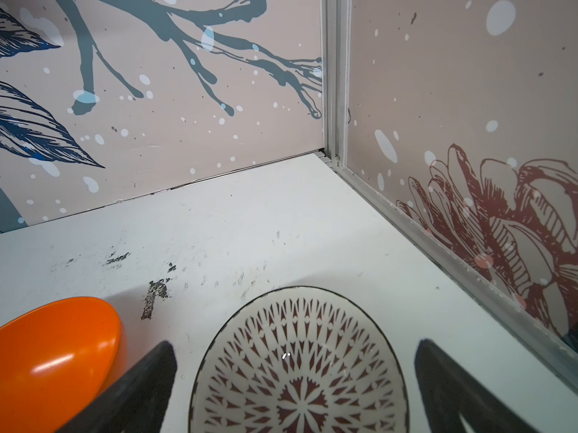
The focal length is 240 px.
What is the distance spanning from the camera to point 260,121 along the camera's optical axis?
47.0 cm

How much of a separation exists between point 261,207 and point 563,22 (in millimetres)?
334

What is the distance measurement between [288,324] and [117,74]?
42.5 centimetres

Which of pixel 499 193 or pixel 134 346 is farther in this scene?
pixel 499 193

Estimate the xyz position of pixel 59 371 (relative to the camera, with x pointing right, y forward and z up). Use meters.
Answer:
(-0.169, 0.186, -0.107)

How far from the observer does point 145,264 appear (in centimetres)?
29.9

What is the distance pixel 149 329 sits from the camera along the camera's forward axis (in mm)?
233

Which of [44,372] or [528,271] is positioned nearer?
[44,372]

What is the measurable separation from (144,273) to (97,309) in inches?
3.90

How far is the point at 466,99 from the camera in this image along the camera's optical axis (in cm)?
24.8

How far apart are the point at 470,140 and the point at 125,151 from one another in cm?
50.8

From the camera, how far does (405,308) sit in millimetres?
220

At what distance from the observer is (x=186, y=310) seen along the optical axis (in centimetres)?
24.4

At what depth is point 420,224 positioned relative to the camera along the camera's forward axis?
14.46 inches

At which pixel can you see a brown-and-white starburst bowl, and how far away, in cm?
(299, 370), 17.7 cm

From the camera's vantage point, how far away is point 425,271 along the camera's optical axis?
24.9 centimetres

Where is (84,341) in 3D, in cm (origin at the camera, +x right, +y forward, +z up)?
(-15.7, 19.3, -9.0)

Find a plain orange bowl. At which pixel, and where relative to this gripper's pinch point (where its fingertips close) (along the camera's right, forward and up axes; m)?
(33, 359), offset (-0.187, 0.088, -0.048)

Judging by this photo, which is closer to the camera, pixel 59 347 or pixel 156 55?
pixel 59 347
